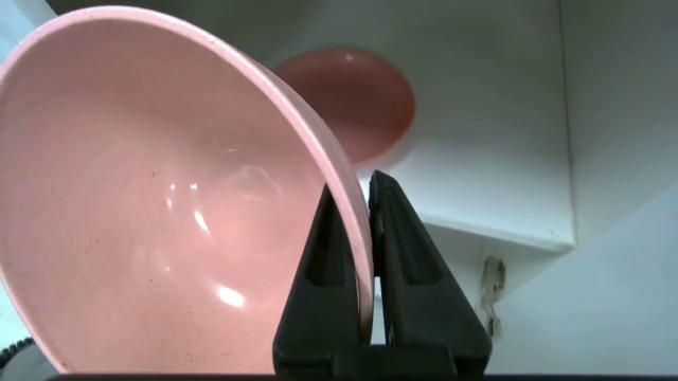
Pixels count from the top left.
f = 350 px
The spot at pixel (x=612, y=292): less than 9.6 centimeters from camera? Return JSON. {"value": false}
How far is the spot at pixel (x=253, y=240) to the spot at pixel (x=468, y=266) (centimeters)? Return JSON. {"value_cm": 42.1}
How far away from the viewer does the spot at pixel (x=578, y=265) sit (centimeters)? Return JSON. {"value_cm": 25.7}
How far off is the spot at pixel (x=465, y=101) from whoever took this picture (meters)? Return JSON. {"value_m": 0.339}
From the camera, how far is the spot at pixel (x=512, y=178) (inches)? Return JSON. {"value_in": 11.7}
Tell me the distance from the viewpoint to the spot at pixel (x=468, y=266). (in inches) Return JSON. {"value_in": 19.7}
